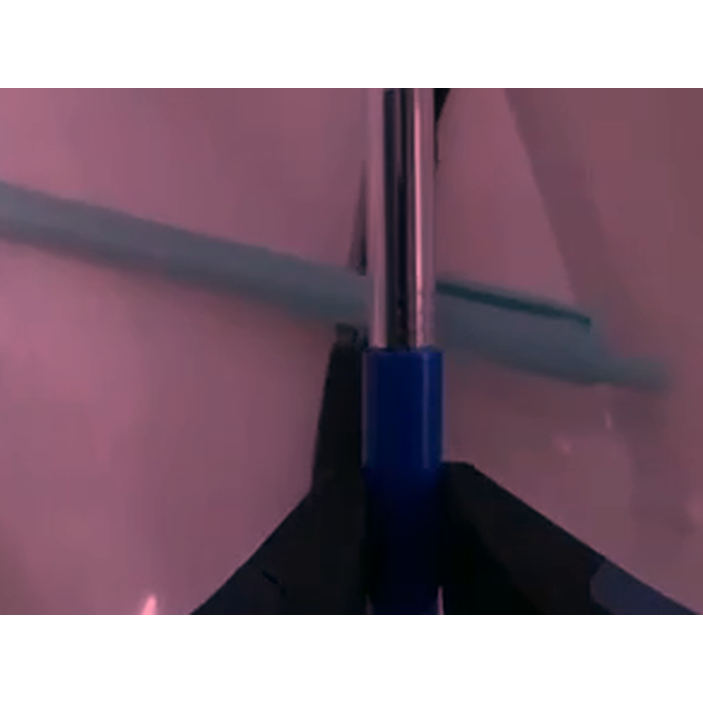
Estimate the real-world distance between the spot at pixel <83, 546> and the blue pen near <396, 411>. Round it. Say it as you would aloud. Eight centimetres.
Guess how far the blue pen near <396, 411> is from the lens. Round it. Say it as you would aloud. Ten centimetres.
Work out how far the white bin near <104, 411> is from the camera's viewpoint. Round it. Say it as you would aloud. Fourteen centimetres.
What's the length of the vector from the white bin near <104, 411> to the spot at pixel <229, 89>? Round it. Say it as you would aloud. Six centimetres.
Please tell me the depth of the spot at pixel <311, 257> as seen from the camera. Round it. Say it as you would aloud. Fourteen centimetres.
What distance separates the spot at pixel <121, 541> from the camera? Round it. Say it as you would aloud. Fourteen centimetres.
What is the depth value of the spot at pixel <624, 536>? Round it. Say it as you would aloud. Fifteen centimetres.
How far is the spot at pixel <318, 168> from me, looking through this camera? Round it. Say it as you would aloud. Fourteen centimetres.
